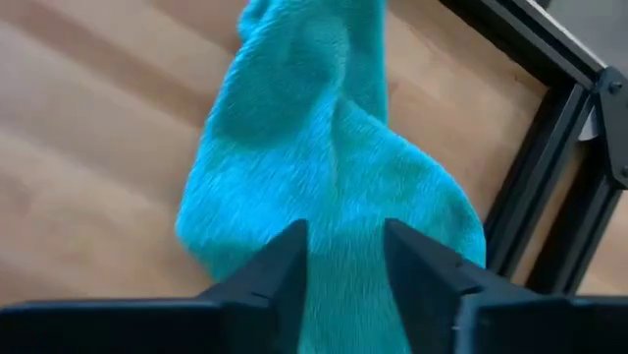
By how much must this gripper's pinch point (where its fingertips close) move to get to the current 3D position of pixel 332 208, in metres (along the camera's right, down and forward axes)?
(-0.005, -0.003, 0.051)

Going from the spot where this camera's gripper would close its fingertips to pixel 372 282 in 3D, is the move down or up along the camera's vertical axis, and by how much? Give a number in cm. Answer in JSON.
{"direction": "down", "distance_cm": 3.9}

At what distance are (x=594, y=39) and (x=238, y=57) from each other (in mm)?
246

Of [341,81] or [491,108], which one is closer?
[341,81]

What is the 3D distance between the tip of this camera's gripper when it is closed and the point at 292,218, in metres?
0.053

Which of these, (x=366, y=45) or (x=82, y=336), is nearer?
(x=82, y=336)

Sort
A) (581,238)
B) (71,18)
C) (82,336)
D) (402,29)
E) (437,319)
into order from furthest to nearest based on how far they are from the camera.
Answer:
(581,238)
(402,29)
(71,18)
(437,319)
(82,336)

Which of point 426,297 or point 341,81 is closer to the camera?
point 426,297

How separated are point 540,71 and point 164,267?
0.264m

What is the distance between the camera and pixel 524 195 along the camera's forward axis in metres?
0.204

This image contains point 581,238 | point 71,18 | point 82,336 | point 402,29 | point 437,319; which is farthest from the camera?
point 581,238

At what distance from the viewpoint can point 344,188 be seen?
6.58 inches

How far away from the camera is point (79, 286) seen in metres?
0.158

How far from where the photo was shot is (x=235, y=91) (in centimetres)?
15.2

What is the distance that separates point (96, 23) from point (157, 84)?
0.038 metres

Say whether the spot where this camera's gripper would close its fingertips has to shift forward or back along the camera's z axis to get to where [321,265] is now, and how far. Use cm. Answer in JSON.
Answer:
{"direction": "forward", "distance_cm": 5.6}

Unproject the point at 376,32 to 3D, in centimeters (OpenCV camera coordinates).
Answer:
(3.1, -8.1, 17.7)

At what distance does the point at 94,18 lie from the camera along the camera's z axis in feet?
0.501

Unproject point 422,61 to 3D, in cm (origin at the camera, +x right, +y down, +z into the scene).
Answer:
(6.3, -7.2, 19.7)

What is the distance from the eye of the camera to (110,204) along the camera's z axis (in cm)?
15.9

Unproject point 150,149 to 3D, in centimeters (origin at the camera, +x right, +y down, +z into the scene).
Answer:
(-8.7, -1.4, 16.2)

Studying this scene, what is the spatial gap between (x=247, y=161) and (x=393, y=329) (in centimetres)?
12.8

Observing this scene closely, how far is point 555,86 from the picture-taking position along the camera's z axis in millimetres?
215

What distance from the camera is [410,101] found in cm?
19.7

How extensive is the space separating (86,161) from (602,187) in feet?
1.031

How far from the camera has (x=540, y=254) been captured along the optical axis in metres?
0.221

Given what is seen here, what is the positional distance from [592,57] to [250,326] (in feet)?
0.875
